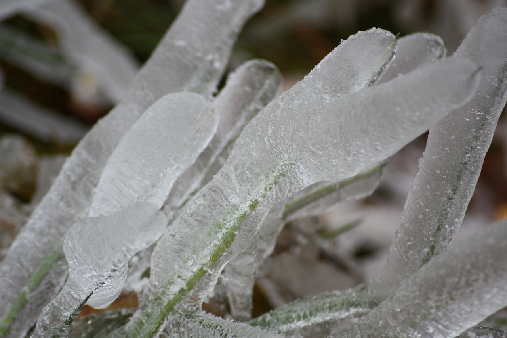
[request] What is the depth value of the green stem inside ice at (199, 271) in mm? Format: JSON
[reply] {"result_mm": 120}
